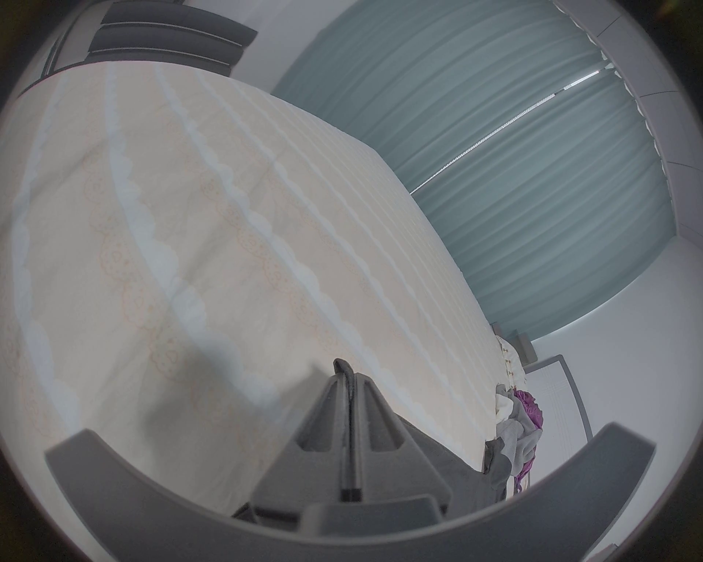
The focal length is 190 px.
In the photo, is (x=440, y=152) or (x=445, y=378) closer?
(x=445, y=378)

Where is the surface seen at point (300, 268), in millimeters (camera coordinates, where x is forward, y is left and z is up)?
(144, 39, 10)

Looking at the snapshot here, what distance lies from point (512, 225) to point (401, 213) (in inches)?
44.14

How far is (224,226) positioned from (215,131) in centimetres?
13.4

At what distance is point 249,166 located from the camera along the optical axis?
154 mm

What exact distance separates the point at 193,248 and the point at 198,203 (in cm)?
3.8

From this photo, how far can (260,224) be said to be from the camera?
0.134 meters

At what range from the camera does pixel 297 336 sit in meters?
0.116

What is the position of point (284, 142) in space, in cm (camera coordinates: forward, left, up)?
(22.8, 9.6, 20.1)

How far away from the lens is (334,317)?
0.147 meters

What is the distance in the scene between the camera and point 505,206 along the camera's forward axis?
1006 millimetres

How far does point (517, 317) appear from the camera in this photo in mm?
1282

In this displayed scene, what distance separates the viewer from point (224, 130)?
149mm

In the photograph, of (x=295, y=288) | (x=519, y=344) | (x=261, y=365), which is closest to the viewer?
(x=261, y=365)

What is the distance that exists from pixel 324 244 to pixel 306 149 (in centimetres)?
21.0

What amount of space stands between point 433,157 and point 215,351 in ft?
4.836

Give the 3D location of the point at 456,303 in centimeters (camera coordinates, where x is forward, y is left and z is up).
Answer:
(49.7, -30.0, -6.2)

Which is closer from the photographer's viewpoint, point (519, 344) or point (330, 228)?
point (330, 228)

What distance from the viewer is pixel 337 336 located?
13.9 cm

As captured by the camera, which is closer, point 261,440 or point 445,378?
point 261,440

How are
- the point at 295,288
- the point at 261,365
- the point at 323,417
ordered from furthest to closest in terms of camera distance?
the point at 295,288, the point at 261,365, the point at 323,417

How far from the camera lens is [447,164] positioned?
1.069m

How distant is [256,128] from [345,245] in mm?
204
